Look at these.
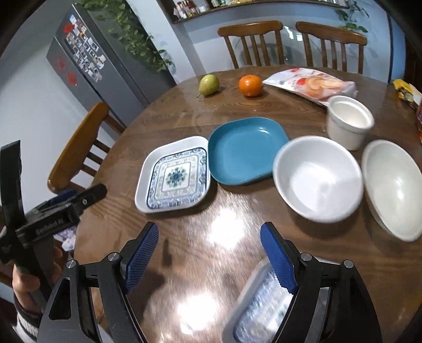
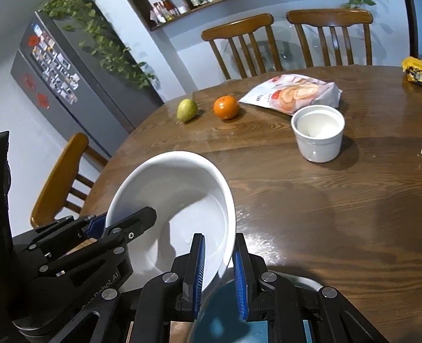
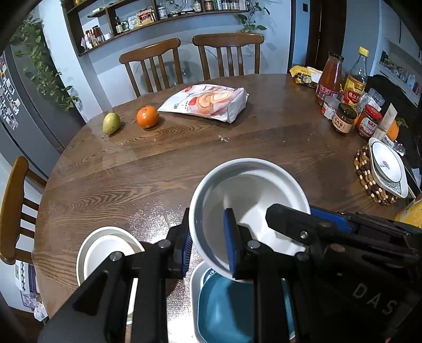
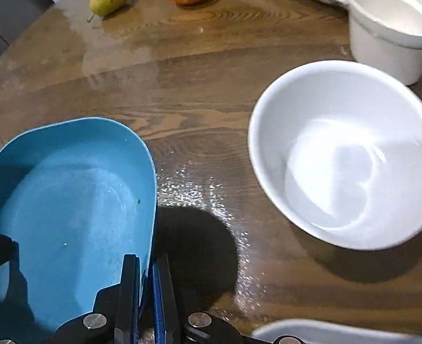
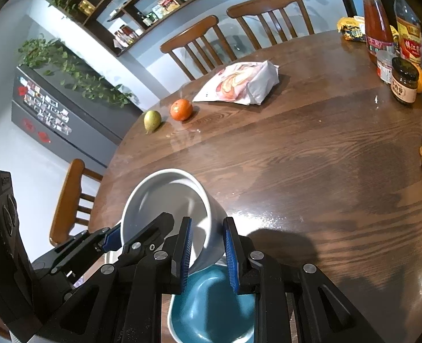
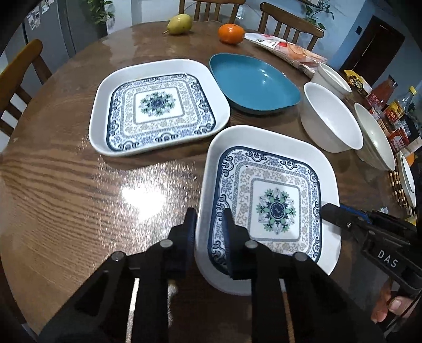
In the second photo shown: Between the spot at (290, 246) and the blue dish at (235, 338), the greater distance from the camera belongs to the spot at (290, 246).
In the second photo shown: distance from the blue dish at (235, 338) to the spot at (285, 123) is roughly 383 mm
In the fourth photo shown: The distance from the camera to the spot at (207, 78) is 255 mm.
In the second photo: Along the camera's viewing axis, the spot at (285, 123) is 384 mm out.
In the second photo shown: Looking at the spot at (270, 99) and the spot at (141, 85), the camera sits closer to the spot at (270, 99).
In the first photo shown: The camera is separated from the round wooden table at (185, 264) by 204 mm.
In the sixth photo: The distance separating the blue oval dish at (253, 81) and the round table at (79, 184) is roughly 266 mm.
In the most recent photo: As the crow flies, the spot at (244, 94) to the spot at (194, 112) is 80 mm.
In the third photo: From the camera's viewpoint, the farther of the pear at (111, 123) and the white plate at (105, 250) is the pear.
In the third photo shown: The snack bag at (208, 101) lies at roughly 345 mm from the camera.
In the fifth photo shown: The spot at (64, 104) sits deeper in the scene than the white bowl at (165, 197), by 715 mm.
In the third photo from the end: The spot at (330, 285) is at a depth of 155 mm.
